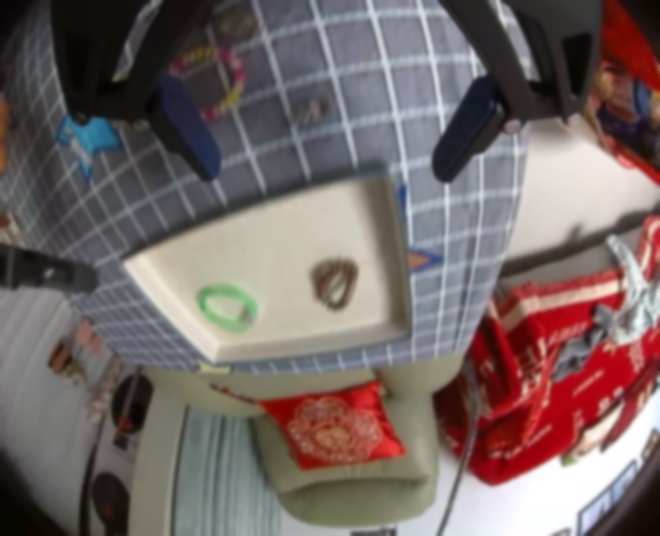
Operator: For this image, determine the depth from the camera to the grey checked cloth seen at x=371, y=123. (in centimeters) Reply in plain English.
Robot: Its depth is about 17.4 centimeters.
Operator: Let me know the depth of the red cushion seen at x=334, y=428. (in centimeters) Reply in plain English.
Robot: Somewhere near 67.9 centimeters.
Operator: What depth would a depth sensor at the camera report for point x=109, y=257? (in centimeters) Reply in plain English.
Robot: About 25.0 centimeters from the camera.
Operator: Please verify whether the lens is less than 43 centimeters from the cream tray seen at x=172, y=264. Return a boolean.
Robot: True
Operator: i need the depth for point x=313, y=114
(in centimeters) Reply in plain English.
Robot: About 16.9 centimeters.
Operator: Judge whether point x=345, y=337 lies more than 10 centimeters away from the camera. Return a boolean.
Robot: True
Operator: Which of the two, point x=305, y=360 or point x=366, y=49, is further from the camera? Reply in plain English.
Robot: It's point x=305, y=360.
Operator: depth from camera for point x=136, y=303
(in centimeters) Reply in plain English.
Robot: It's 30.6 centimeters away.
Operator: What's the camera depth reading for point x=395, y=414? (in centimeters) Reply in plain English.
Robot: About 78.8 centimeters from the camera.
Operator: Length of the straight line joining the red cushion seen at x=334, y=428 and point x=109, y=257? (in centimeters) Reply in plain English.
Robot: Estimated: 76.9 centimeters.
